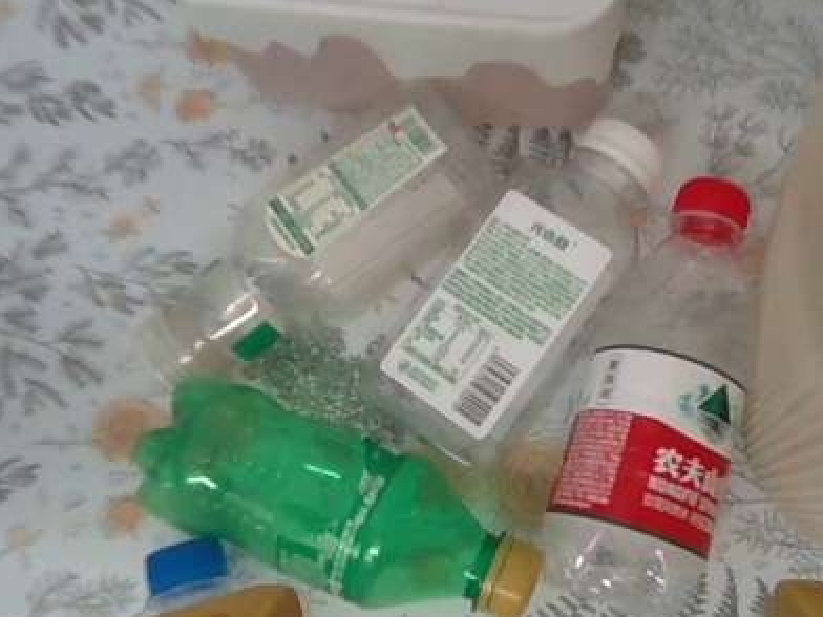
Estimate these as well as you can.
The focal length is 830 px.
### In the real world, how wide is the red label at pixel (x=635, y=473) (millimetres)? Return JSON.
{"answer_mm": 38}

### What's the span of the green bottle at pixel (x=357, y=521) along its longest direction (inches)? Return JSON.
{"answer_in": 6.2}

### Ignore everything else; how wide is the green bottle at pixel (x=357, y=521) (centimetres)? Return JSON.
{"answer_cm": 5.6}

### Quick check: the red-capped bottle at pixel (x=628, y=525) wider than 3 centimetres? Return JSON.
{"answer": true}

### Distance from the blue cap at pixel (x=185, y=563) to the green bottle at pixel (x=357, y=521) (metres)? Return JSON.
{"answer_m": 0.080}

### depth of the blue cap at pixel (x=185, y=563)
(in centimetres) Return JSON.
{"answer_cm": 32.1}

